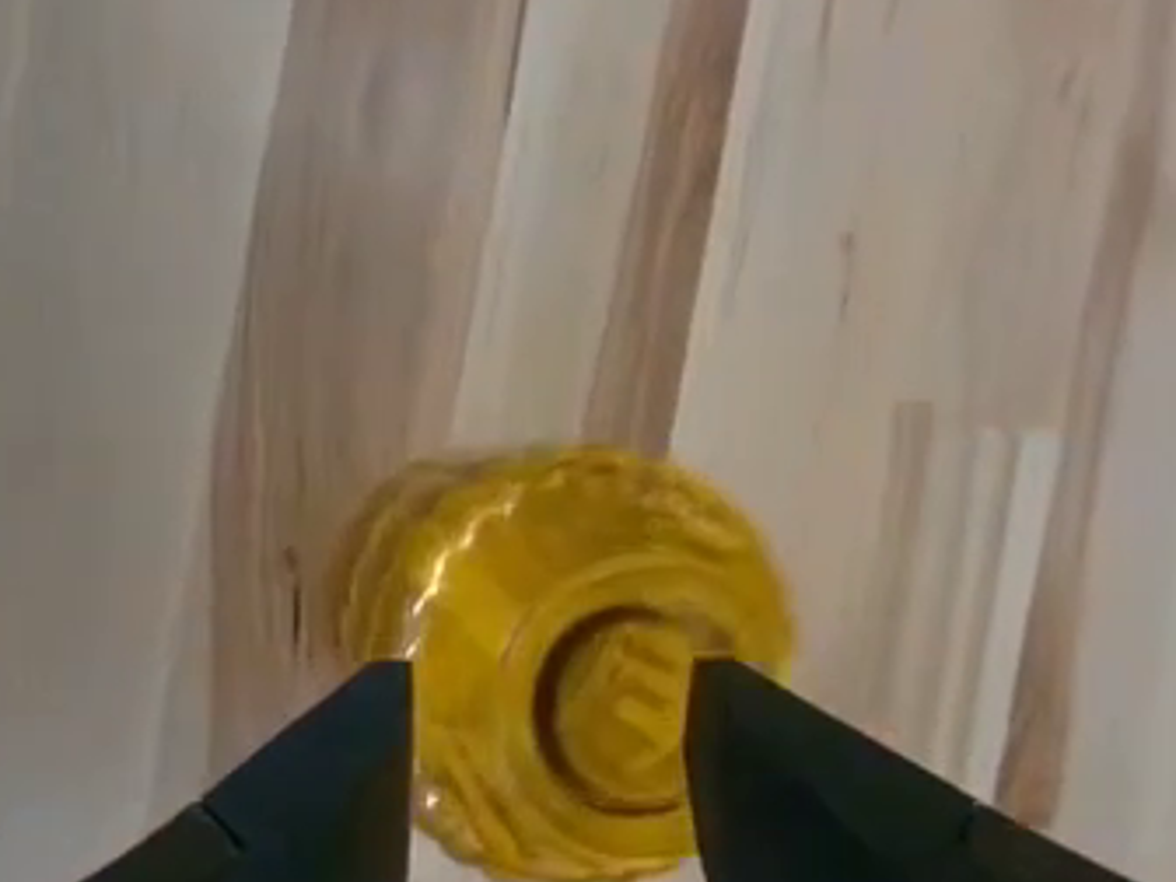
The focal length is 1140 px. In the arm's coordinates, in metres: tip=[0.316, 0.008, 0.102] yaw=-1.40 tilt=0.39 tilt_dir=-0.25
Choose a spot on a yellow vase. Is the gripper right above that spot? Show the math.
Yellow vase: at (551, 572)
Spot straight below the gripper: (523, 686)
Gap right in the image ~ 0.004 m
Gap up in the image ~ 0.012 m
Image right, in the arm's axes = (cos(yaw), sin(yaw)) = (cos(-1.40), sin(-1.40)) = (0.170, -0.985)
Image up, in the arm's axes = (-sin(yaw), cos(yaw)) = (0.985, 0.170)
Move = gap right * image right + gap up * image up = 0.004 * (0.170, -0.985) + 0.012 * (0.985, 0.170) = (0.013, -0.002) m
Goal = tip + move = (0.316, 0.008) + (0.013, -0.002) = (0.329, 0.006) m
Length of the move = sqrt(0.013**2 + (-0.002)**2) = 0.013 m
Lined up (within 0.02 m)? 0.013 < 0.02, so yes
